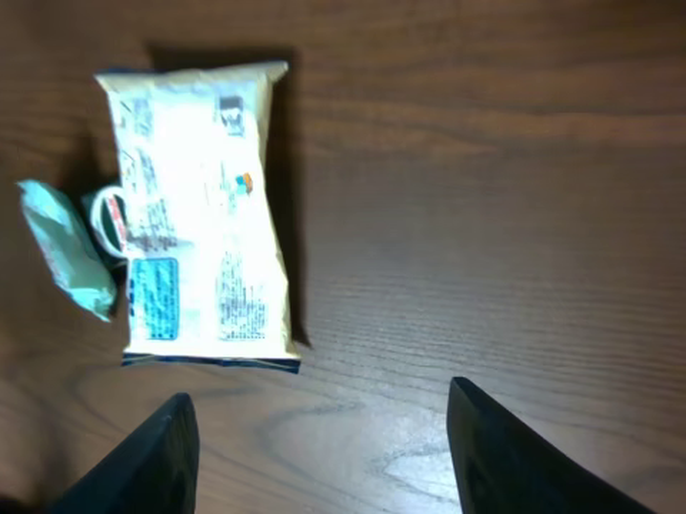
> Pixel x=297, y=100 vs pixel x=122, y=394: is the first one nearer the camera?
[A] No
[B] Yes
B
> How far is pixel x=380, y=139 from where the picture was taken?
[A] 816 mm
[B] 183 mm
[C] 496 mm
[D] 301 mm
D
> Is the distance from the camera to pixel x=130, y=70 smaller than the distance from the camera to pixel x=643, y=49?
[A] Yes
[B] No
B
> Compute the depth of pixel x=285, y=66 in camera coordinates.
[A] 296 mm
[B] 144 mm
A
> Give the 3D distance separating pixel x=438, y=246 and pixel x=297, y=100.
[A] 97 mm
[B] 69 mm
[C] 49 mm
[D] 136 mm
D
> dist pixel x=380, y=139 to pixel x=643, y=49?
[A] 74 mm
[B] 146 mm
B
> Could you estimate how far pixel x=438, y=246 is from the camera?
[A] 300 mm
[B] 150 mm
A
